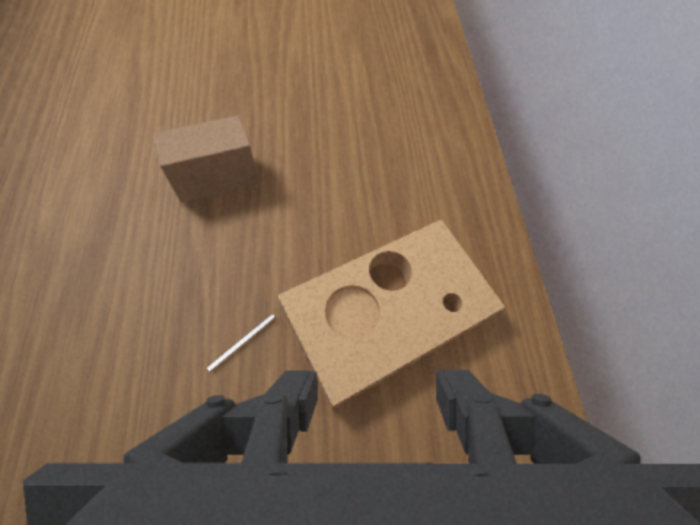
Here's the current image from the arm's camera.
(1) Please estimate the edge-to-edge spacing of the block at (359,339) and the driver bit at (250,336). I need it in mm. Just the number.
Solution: 10
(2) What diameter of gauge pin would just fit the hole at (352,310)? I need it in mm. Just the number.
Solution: 54
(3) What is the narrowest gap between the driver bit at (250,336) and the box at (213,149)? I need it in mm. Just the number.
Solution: 165
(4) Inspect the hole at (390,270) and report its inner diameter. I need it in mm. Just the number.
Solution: 45
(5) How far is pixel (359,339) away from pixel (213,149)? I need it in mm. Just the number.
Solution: 246
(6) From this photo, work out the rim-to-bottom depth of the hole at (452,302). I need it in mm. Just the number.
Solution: 30
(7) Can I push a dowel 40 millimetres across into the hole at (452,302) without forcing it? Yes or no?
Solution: no
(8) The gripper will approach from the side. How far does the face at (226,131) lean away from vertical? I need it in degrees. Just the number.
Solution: 90
